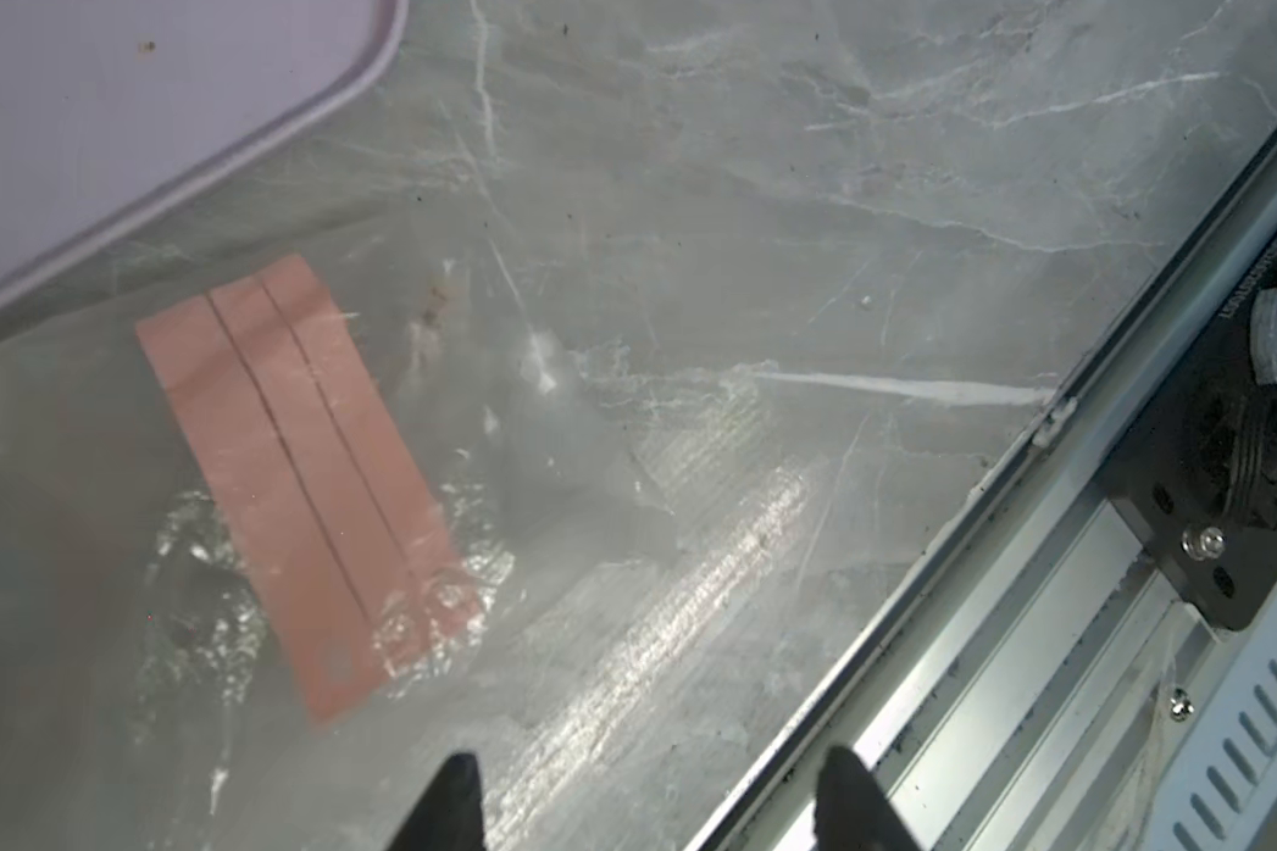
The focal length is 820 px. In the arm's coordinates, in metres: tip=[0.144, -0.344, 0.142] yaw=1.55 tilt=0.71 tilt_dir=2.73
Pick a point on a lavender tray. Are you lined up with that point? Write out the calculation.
Lavender tray: at (18, 121)
Where the gripper would land, going straight down: (505, 628)
Offset right in the picture ≈ -0.118 m
Offset up in the picture ≈ 0.114 m
Picture right, in the arm's axes = (cos(yaw), sin(yaw)) = (cos(1.55), sin(1.55)) = (0.021, 1.000)
Picture up, in the arm's axes = (-sin(yaw), cos(yaw)) = (-1.000, 0.021)
Move = offset right · picture right + offset up · picture up = -0.118 · (0.021, 1.000) + 0.114 · (-1.000, 0.021) = (-0.116, -0.116) m
New position = tip + move = (0.144, -0.344) + (-0.116, -0.116) = (0.028, -0.460) m
Distance to move = √((-0.116)² + (-0.116)²) = 0.164 m
Lined up (within 0.02 m)? 0.164 ≥ 0.02, so no
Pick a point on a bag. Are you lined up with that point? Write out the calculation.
Bag: at (57, 627)
Where the gripper would land, going straight down: (505, 628)
Offset right in the picture ≈ -0.100 m
Offset up in the picture ≈ 0.005 m
Picture right, in the arm's axes = (cos(yaw), sin(yaw)) = (cos(1.55), sin(1.55)) = (0.021, 1.000)
Picture up, in the arm's axes = (-sin(yaw), cos(yaw)) = (-1.000, 0.021)
Move = offset right · picture right + offset up · picture up = -0.100 · (0.021, 1.000) + 0.005 · (-1.000, 0.021) = (-0.007, -0.100) m
New position = tip + move = (0.144, -0.344) + (-0.007, -0.100) = (0.137, -0.444) m
Distance to move = √((-0.007)² + (-0.100)²) = 0.100 m
Lined up (within 0.02 m)? 0.100 ≥ 0.02, so no
